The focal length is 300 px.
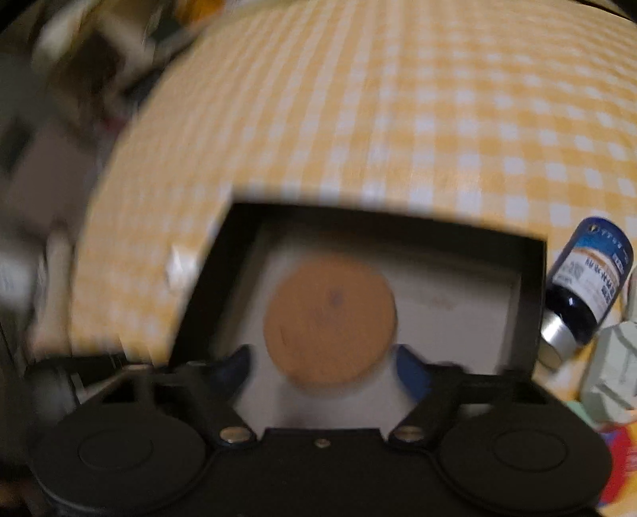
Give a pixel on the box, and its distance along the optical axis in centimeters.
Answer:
(382,226), 18.1 centimeters

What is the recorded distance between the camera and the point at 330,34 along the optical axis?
319mm

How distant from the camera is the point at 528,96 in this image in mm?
201

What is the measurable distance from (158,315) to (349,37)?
1.383ft

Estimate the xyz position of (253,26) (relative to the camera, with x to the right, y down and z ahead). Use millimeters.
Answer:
(-140, -484, 409)

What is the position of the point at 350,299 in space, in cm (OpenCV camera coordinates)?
(1.8, 1.7, 20.6)

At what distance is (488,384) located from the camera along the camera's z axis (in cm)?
7.5

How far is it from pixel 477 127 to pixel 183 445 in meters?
0.289

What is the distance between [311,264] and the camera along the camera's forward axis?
0.737ft

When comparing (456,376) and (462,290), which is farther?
(462,290)

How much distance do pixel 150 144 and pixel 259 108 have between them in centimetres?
22.0

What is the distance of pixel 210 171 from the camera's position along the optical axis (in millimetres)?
313

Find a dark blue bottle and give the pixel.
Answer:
(585, 278)

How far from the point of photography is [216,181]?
30.4 cm

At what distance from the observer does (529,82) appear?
202mm

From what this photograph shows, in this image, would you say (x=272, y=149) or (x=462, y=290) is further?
(x=272, y=149)

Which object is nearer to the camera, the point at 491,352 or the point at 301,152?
the point at 491,352

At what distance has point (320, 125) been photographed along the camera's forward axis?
0.276 meters

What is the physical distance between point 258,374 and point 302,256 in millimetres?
98
